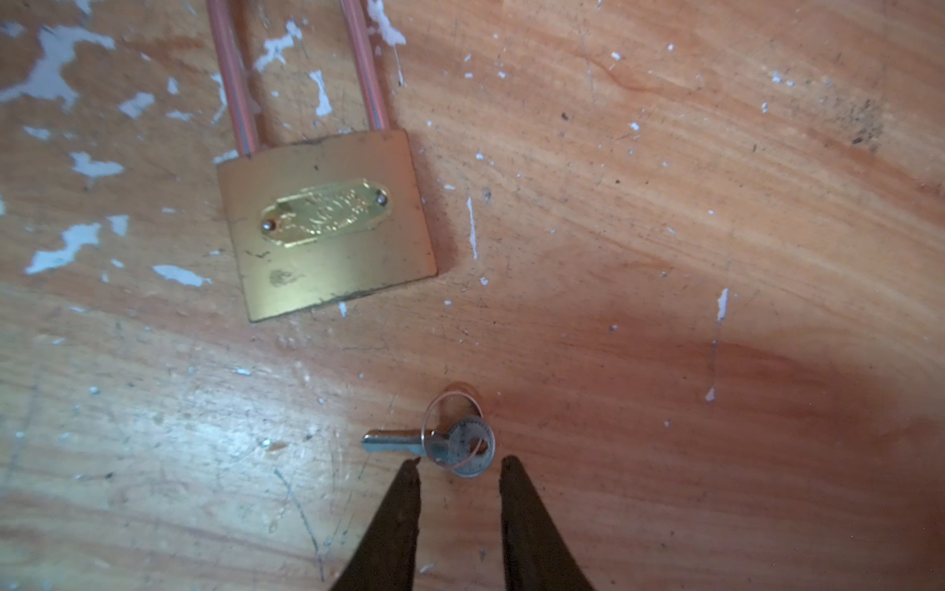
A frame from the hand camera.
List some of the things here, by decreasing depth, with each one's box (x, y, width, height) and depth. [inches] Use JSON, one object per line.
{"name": "silver key", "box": [361, 416, 134, 62], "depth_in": 4.4}
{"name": "brass padlock", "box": [208, 0, 229, 322], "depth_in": 3.8}

